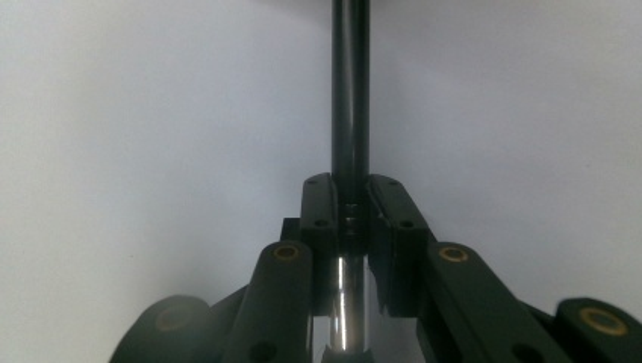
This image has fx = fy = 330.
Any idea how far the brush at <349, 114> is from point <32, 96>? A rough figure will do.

Approximately 0.18 metres.

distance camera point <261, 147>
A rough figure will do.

0.14 metres, roughly.

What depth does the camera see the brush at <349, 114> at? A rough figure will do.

That's 0.09 metres.

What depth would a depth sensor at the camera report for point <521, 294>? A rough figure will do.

Looks like 0.12 metres.

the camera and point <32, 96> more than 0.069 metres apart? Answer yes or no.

yes

